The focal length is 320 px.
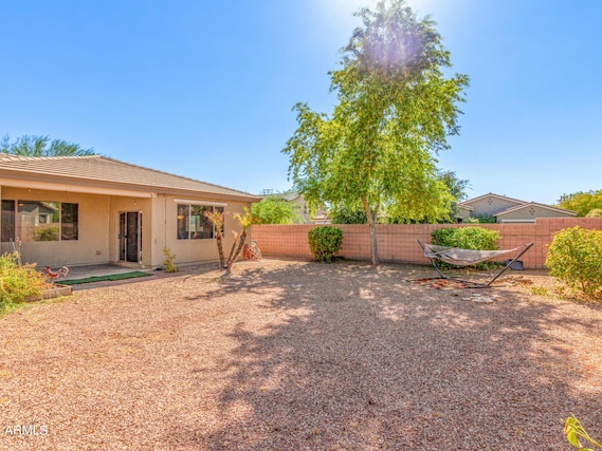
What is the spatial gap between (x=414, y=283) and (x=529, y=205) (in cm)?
2069

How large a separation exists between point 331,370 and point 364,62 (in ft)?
30.1

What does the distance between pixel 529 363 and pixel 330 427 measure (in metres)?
2.29

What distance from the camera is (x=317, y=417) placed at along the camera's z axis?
237cm

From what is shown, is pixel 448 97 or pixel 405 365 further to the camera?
pixel 448 97

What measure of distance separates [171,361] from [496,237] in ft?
30.2

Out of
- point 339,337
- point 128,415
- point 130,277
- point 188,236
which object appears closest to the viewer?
point 128,415

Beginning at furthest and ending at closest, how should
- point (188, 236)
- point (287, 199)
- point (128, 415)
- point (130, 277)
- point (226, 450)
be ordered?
1. point (287, 199)
2. point (188, 236)
3. point (130, 277)
4. point (128, 415)
5. point (226, 450)

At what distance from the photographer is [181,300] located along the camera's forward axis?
6112 millimetres

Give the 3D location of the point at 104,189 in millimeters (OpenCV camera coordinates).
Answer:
(-5193, -951, 8586)

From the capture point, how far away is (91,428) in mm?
2290

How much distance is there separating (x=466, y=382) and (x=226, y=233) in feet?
32.4

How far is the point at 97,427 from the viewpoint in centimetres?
230

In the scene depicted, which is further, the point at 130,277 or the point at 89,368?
the point at 130,277

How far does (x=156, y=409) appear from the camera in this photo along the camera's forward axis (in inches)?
98.7

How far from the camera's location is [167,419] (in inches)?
93.5

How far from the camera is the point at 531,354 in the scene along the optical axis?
3387 mm

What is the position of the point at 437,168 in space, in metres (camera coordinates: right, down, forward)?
(4.78, -2.00, 11.00)

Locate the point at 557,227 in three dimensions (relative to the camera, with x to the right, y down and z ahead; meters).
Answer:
(7.20, 0.06, 8.75)

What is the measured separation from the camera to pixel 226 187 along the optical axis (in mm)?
12968

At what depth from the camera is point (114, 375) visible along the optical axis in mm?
3086

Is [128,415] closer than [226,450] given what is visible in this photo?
No

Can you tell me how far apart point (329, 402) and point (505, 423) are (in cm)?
127
